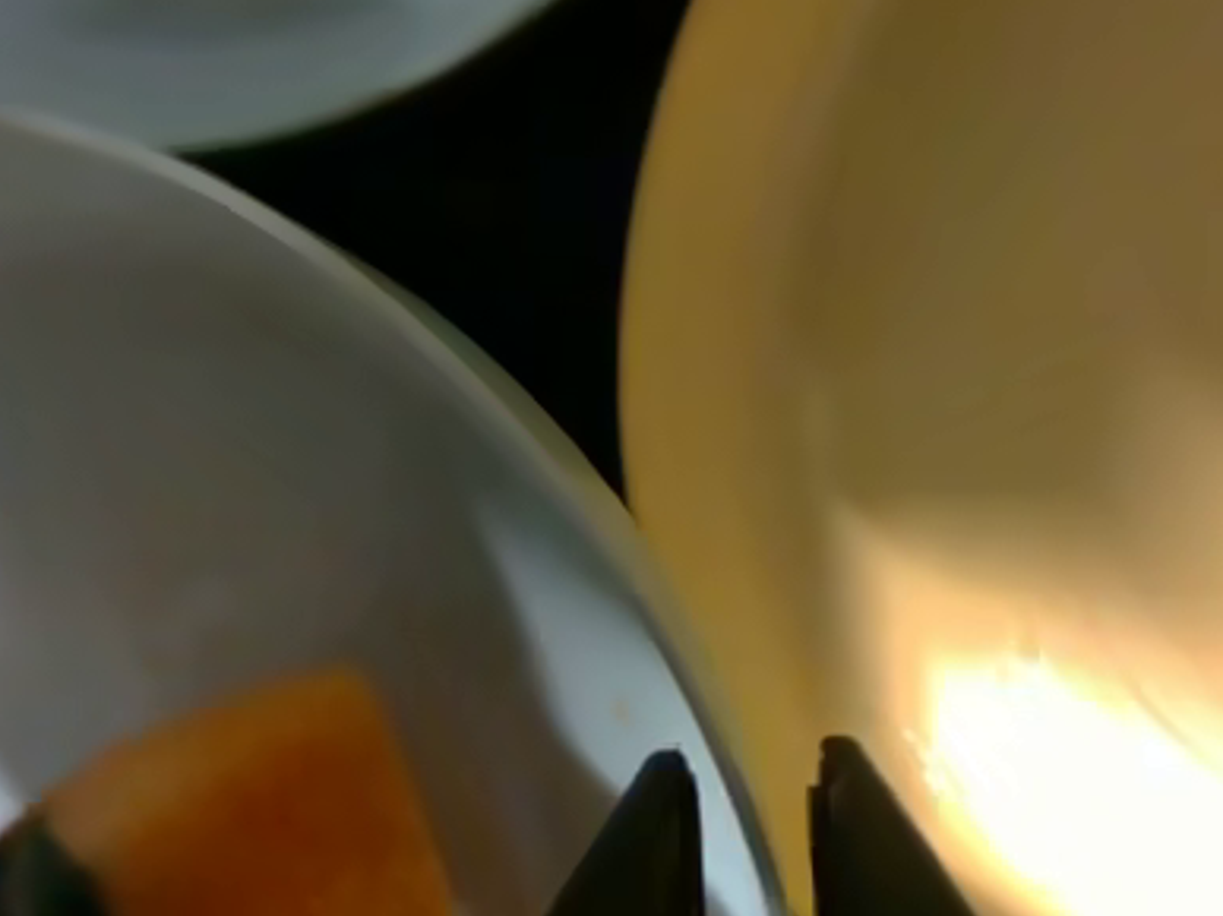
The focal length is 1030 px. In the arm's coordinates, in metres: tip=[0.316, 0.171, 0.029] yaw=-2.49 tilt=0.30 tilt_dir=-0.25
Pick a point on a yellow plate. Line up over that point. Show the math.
Yellow plate: at (1148, 266)
Spot straight below the gripper: (765, 717)
Error right in the picture ≈ 0.039 m
Error up in the picture ≈ 0.051 m
Picture right, in the arm's axes = (cos(yaw), sin(yaw)) = (cos(-2.49), sin(-2.49)) = (-0.795, -0.606)
Picture up, in the arm's axes = (-sin(yaw), cos(yaw)) = (0.606, -0.795)
Move = error right × picture right + error up × picture up = 0.039 × (-0.795, -0.606) + 0.051 × (0.606, -0.795) = (0.000, -0.064) m
Goal = tip + move = (0.316, 0.171) + (0.000, -0.064) = (0.316, 0.107) m
Distance to move = √(0.000² + (-0.064)²) = 0.064 m
Already lined up (within 0.02 m)? 0.064 ≥ 0.02, so no
